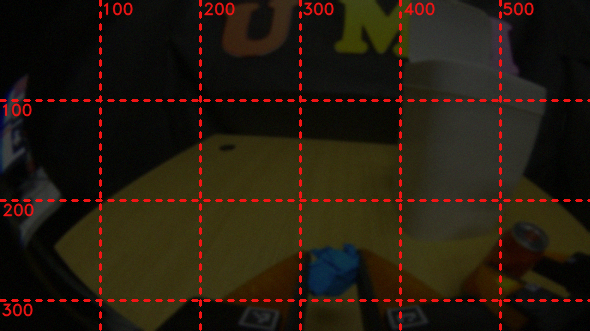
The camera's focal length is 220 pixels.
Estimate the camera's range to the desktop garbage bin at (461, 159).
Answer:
20.3 cm
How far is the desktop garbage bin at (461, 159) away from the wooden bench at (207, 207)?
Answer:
40.5 cm
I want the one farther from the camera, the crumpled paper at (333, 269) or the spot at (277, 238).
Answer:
the spot at (277, 238)
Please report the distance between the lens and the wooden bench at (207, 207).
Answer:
37.4 cm
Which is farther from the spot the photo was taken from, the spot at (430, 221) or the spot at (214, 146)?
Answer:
the spot at (214, 146)
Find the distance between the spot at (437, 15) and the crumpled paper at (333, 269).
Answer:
49.2 cm
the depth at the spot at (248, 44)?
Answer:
70.2 cm
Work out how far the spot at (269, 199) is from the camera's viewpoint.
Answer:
40.2 cm
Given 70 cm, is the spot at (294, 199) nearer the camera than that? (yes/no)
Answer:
yes
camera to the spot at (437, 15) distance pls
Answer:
25.7 cm
